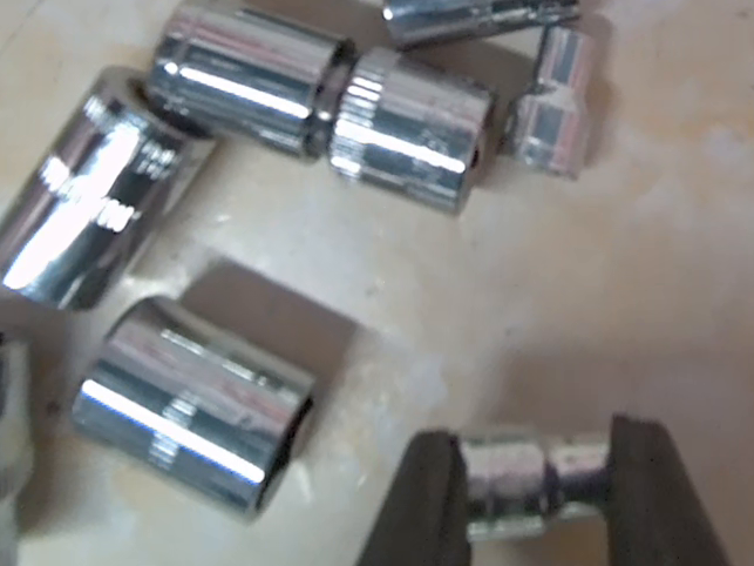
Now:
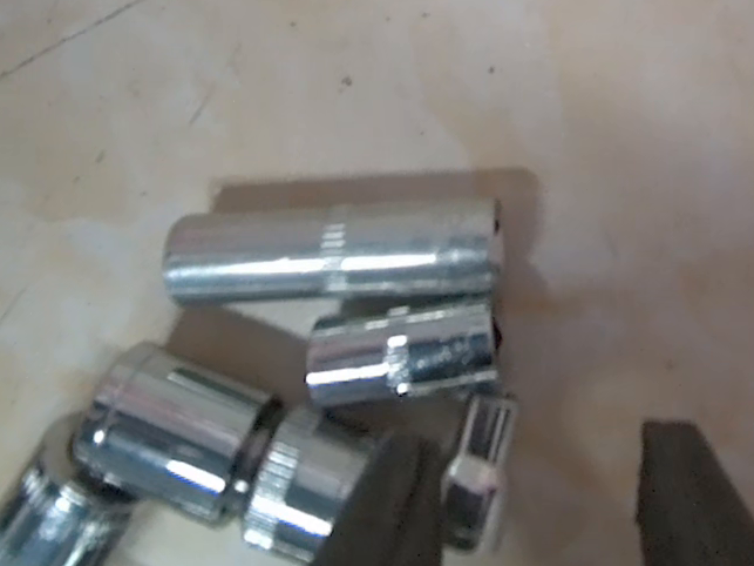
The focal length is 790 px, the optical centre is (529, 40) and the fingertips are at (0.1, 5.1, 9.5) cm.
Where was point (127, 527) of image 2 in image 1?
[194, 168]
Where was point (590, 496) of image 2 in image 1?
[660, 148]
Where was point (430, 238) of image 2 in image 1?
out of view
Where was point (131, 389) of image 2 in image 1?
[202, 25]
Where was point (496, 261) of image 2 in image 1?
out of view
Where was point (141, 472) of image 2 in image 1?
[215, 100]
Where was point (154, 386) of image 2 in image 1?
[224, 23]
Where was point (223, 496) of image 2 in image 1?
[306, 123]
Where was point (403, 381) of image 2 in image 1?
[483, 12]
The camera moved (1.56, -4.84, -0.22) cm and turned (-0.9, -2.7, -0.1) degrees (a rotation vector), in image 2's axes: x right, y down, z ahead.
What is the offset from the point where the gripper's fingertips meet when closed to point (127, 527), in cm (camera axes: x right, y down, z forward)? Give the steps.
Same point in image 1: (194, 168)
Lens distortion: small
Corrected for the turn = (194, 168) rotated by (0.9, 2.7, 0.1) degrees = (238, 153)
Parallax in y = 153 - 527 = -374 px
Pixels from centre = 153 - 40 = 113 px
Depth = (focal length * move down - pixels from centre * move ahead) / parallax = (790 * (-4.84) - 113 * (-0.22)) / (-374) = (-3823.6 - (-24.86)) / (-374) = -3798.74 / (-374) = 10.2 cm
Right of the camera ≈ -5.2 cm
Down from the camera ≈ 5.9 cm
Offset = (right, down, depth) - fingertips = (-5.2, 5.9, 10.2) - (0.1, 5.1, 9.5) = (-5.3, 0.8, 0.7) cm
Would the fingertips close on that exact spot? no
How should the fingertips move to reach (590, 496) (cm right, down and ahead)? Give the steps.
Same point in image 1: (660, 148)
Lens distortion: small
Corrected for the turn = (660, 148) rotated by (0.9, 2.7, 0.1) degrees = (698, 137)
Parallax in y = 137 - 496 = -359 px
Pixels from centre = 137 - 40 = 97 px
Depth = (focal length * move down - pixels from centre * move ahead) / parallax = (790 * (-4.84) - 97 * (-0.22)) / (-359) = (-3823.6 - (-21.34)) / (-359) = -3802.26 / (-359) = 10.6 cm
Right of the camera ≈ 0.8 cm
Down from the camera ≈ 5.7 cm
Offset = (right, down, depth) - fingertips = (0.8, 5.7, 10.6) - (0.1, 5.1, 9.5) = (0.7, 0.6, 1.1) cm
Would the fingertips close on that exact spot? maybe
